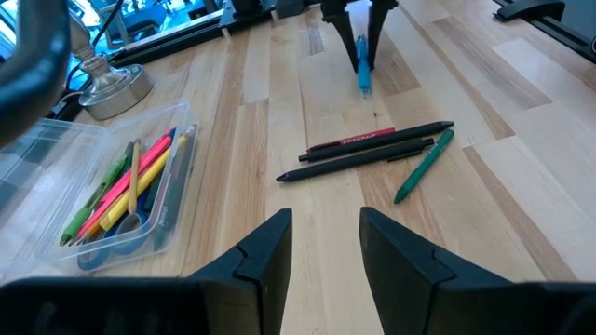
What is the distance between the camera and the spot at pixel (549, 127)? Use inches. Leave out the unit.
9.5
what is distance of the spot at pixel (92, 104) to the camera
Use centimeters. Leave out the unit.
50.8
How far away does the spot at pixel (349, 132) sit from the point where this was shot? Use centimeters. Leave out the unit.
31.0
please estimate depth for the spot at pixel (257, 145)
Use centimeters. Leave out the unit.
34.1
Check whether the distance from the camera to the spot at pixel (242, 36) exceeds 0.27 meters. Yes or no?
Yes.
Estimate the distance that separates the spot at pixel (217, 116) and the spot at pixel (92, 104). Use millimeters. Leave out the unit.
263
